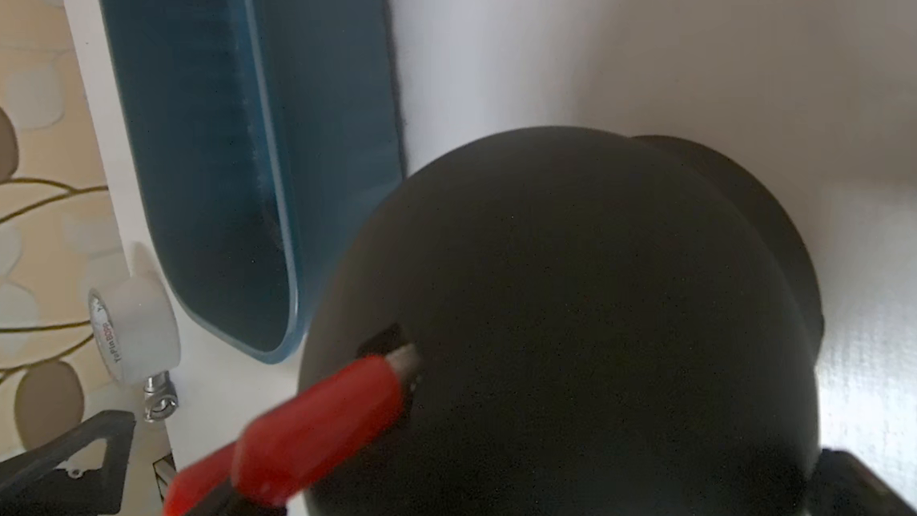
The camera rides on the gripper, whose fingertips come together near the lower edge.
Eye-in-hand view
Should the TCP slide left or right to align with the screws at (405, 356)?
left
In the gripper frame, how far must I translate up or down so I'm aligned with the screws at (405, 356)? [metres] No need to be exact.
0.02 meters up
